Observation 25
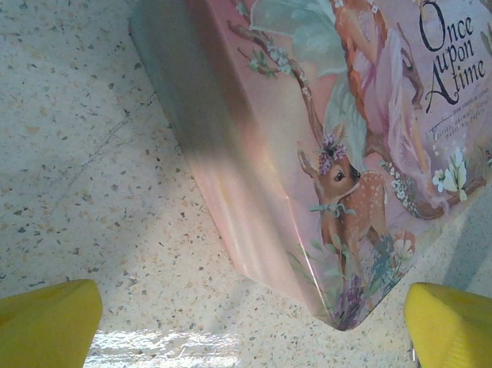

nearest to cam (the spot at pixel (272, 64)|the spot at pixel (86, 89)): The spot at pixel (272, 64)
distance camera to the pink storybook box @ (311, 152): 12.0 cm
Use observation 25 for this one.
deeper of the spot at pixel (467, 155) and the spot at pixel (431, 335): The spot at pixel (467, 155)
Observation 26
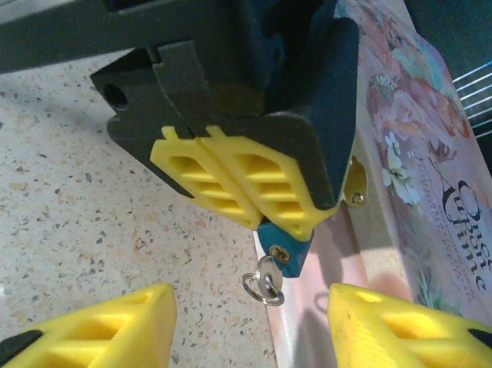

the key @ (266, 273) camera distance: 10.8 cm
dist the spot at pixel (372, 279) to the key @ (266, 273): 5.0 cm
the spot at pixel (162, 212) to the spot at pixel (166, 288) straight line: 7.1 cm
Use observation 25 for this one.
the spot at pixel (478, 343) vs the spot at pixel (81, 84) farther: The spot at pixel (81, 84)
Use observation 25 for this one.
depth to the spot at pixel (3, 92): 13.9 cm
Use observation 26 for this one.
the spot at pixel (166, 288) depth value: 8.6 cm
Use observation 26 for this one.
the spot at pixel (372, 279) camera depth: 12.6 cm
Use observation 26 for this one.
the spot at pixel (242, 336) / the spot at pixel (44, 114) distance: 14.4 cm
